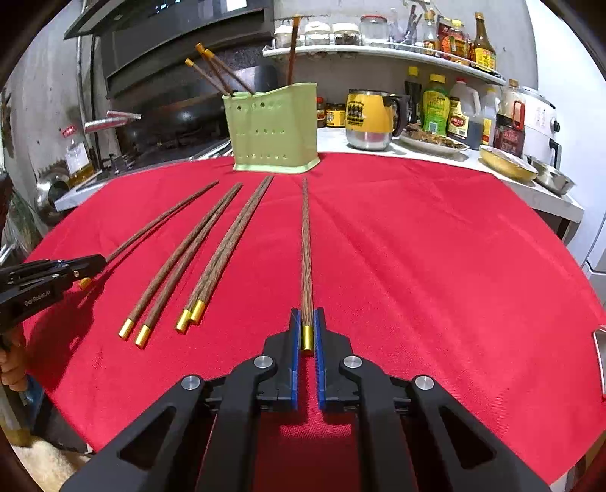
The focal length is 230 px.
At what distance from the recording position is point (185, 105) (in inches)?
18.21

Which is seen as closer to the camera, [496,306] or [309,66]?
[496,306]

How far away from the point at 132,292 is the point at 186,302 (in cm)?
6.4

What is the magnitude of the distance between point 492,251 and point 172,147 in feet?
2.773

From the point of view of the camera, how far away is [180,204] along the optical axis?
0.271m

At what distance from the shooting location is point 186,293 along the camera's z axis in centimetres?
15.6

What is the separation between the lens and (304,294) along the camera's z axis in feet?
0.486

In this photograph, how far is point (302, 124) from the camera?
0.959 ft

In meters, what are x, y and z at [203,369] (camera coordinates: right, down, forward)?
(-0.058, 0.063, 0.112)

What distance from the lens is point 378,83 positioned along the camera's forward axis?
0.609 m

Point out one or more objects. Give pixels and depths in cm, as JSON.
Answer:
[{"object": "green holder", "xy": [274, 129], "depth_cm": 29.5}, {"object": "outermost chopstick", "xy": [306, 245], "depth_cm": 18.8}]

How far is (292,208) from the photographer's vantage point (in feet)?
0.803

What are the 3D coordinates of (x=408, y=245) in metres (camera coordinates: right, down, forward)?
(0.089, -0.011, 0.188)

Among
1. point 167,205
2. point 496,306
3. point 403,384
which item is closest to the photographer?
point 403,384

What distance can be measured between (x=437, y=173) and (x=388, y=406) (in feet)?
1.251

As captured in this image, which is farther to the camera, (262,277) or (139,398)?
(262,277)

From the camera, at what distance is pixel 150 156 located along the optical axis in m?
0.609

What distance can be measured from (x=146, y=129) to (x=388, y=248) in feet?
2.416
